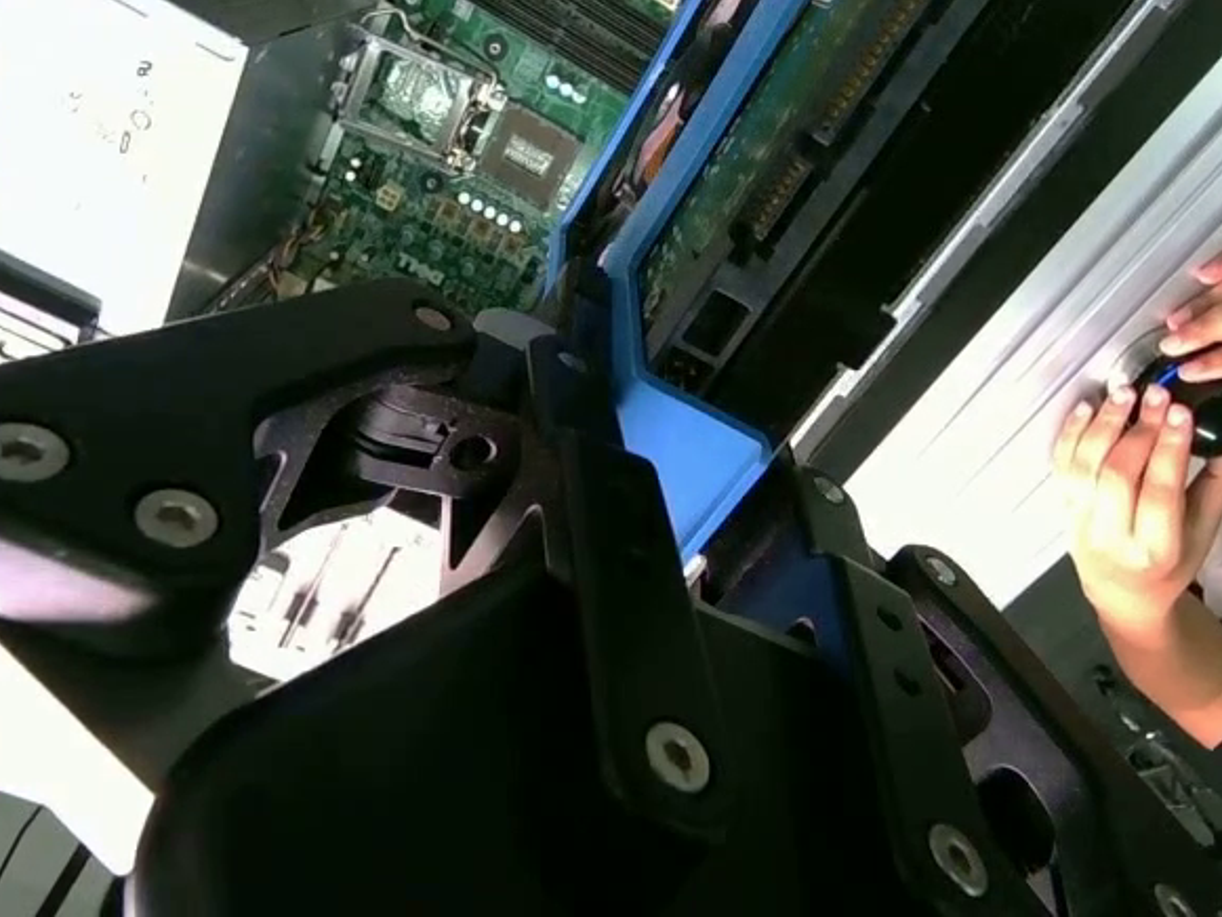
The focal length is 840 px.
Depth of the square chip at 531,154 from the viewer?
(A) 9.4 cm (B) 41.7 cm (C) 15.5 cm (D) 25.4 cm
(B)
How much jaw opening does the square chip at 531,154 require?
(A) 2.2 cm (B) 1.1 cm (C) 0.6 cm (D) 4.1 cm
(D)
